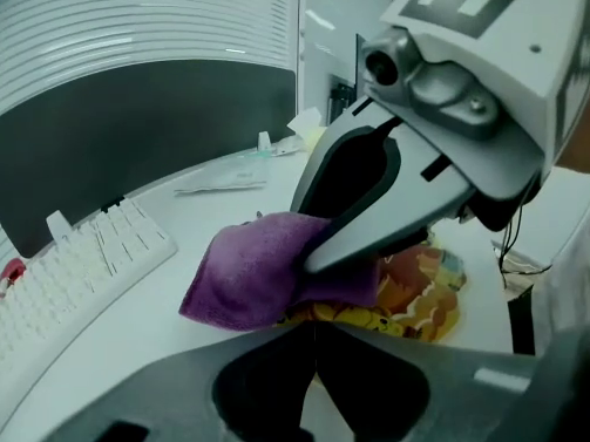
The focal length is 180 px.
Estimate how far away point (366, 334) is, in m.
0.067
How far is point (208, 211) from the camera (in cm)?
23.0
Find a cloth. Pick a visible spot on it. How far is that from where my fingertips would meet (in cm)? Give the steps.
Where the fingertips would meet: pixel (326, 317), depth ≈ 11.0 cm
Cloth: pixel (246, 274), depth ≈ 9.3 cm
Ahead = object depth − fingertip depth = 9.3 − 11.0 = -1.7 cm
Right of the fingertips ≈ -4.5 cm
Down from the fingertips ≈ -3.2 cm
Total distance = √(ahead² + right² + down²) = √((-1.7)² + (-4.5)² + (-3.2)²) = 5.8 cm
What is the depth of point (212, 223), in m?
0.208
